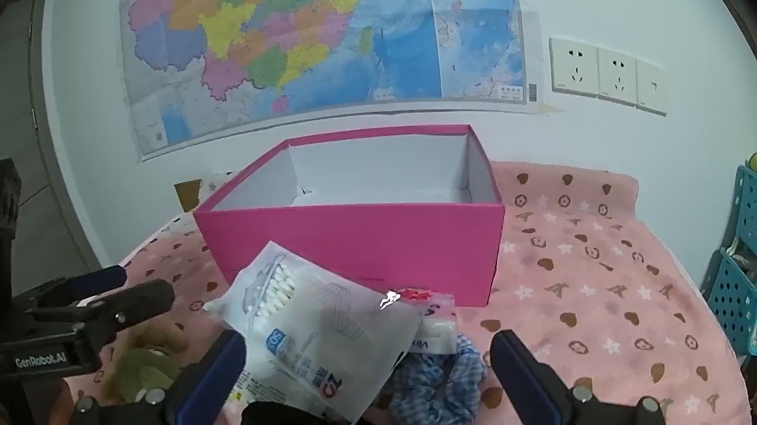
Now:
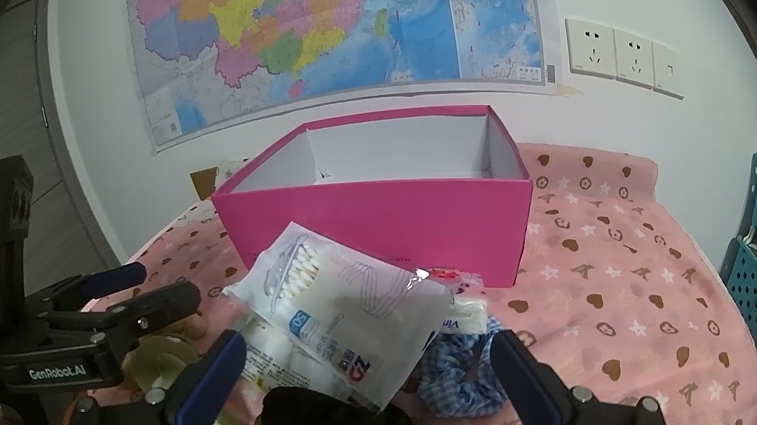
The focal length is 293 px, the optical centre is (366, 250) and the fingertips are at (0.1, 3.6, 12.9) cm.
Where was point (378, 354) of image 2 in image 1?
[349, 372]
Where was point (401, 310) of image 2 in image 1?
[372, 331]
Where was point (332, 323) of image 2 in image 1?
[306, 341]
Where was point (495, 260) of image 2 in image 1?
[468, 280]
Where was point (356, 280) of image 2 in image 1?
[329, 301]
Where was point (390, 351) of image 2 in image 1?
[361, 369]
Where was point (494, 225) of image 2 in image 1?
[466, 248]
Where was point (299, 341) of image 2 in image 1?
[275, 358]
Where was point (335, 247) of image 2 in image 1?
[311, 267]
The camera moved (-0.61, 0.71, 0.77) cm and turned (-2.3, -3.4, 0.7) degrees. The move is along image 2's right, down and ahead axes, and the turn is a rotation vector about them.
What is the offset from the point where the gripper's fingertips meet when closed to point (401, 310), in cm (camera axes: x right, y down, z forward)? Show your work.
Same point in image 1: (372, 331)
Lens distortion: small
Corrected for the turn = (372, 331) rotated by (2.3, 3.4, -0.7) degrees = (390, 319)
Disparity in x = 390 − 401 = -11 px
Pixels from centre = 390 − 366 = 24 px
Depth = (focal length × move right − pixels from centre × move ahead) ÷ disparity = (293 × (-0.61) − 24 × 0.77) ÷ (-11) = (-178.73 − 18.48) ÷ (-11) = -197.21 ÷ (-11) = 17.9 cm
Right of the camera = (x − centre x) × depth ÷ focal length = (401 − 366) × 17.9 ÷ 293 = 2.1 cm
Down from the camera = (y − centre y) × depth ÷ focal length = (310 − 250) × 17.9 ÷ 293 = 3.7 cm
From the fingertips = (right, down, depth) − fingertips = (2.1, 3.7, 17.9) − (0.1, 3.6, 12.9) = (2.0, 0.1, 5.0) cm
Would closing now pinch that exact spot? no
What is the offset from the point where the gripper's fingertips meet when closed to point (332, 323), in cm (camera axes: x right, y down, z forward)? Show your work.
Same point in image 1: (306, 341)
Lens distortion: small
Corrected for the turn = (306, 341) rotated by (2.3, 3.4, -0.7) degrees = (326, 328)
Disparity in x = 326 − 332 = -6 px, too small to triangulate
Depth ≈ 17.7 cm
Right of the camera = (x − centre x) × depth ÷ focal length = (332 − 366) × 17.7 ÷ 293 = -2.1 cm
Down from the camera = (y − centre y) × depth ÷ focal length = (323 − 250) × 17.7 ÷ 293 = 4.4 cm
From the fingertips = (right, down, depth) − fingertips = (-2.1, 4.4, 17.7) − (0.1, 3.6, 12.9) = (-2.2, 0.8, 4.8) cm
Would closing now pinch that exact spot? no
